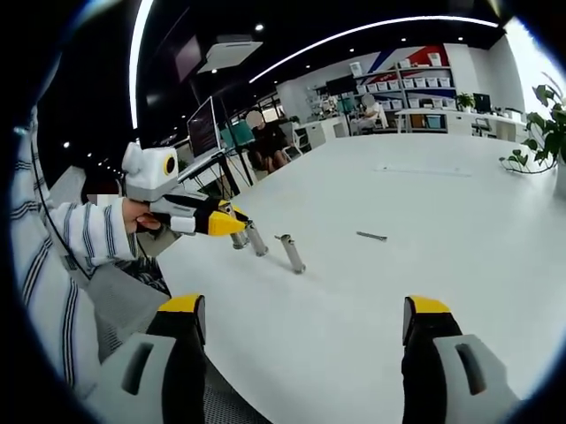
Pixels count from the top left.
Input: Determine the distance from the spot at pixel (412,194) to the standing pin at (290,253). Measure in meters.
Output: 0.284 meters
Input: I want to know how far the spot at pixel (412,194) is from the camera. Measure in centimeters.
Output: 33.6 centimeters
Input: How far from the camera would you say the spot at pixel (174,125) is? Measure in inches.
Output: 157.5 inches
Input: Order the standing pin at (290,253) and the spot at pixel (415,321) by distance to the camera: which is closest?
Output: The spot at pixel (415,321)
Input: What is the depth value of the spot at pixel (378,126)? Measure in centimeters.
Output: 371.8 centimeters
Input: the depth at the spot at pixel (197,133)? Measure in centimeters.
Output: 76.7 centimeters
